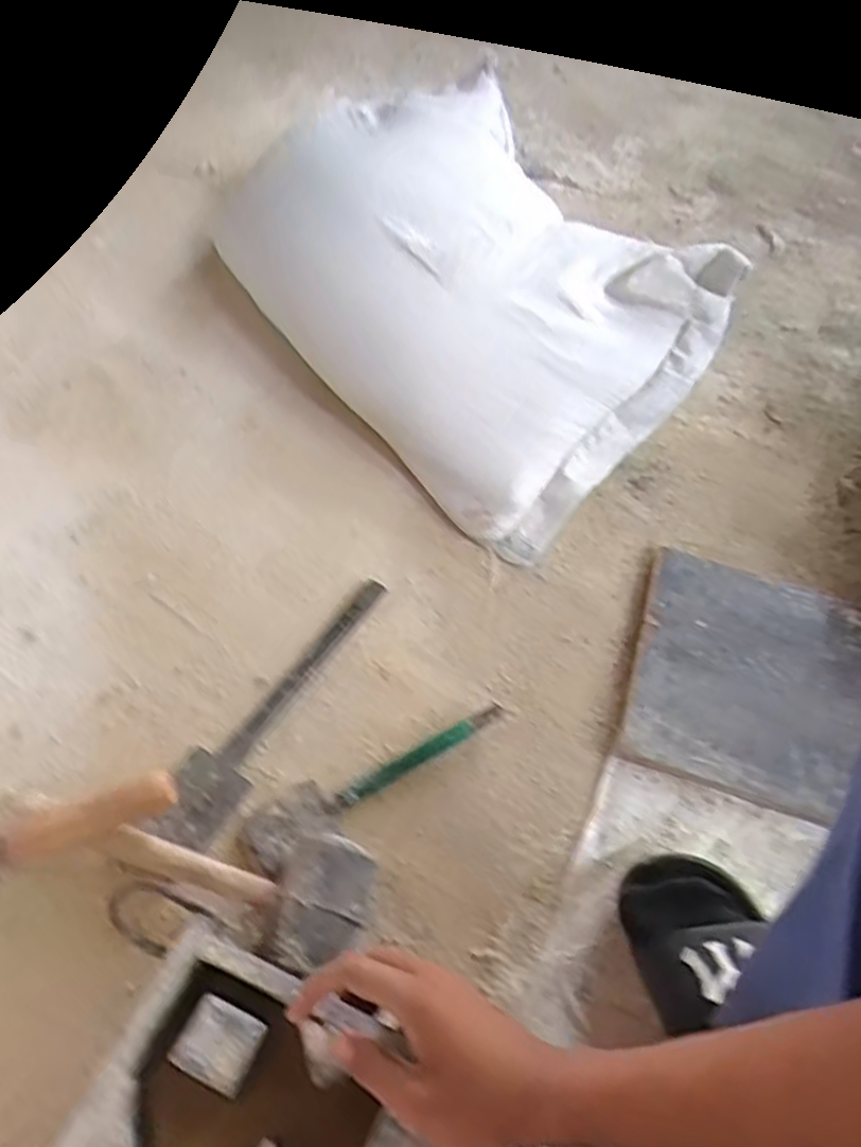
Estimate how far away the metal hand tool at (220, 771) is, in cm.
70.3
